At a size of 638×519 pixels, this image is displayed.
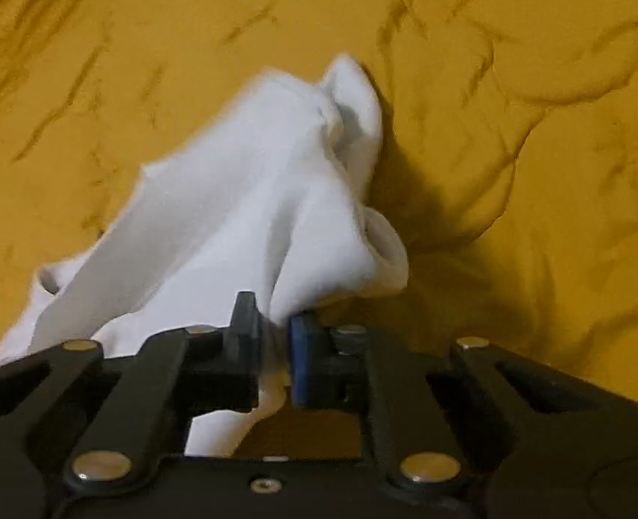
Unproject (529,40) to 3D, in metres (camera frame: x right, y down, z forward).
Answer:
(0.120, -0.117, 0.278)

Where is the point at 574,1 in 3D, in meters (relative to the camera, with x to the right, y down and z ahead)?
(0.150, -0.140, 0.270)

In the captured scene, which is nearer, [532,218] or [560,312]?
[560,312]

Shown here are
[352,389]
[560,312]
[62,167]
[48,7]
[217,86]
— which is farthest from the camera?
[48,7]

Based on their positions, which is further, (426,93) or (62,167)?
(62,167)

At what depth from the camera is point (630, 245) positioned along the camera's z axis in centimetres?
19.4

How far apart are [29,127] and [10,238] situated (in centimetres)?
32.2

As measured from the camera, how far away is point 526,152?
0.252 meters

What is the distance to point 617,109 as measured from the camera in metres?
0.228

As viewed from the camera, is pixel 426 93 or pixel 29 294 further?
pixel 29 294

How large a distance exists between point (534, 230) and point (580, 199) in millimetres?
25

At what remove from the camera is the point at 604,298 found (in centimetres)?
19.1

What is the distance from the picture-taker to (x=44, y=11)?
1.090 metres

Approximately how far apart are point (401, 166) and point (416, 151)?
1.2 cm

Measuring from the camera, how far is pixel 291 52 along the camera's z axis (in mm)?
425

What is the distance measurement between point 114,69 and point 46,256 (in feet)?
1.011

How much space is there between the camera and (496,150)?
0.262 metres

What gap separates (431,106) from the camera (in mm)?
303

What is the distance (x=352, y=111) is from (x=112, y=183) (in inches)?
12.22

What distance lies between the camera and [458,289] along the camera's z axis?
23.9cm

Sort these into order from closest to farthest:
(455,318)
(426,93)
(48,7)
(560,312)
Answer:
(560,312)
(455,318)
(426,93)
(48,7)

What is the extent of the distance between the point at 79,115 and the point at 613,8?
2.192ft

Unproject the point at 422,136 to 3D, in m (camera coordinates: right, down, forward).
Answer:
(0.057, -0.066, 0.297)
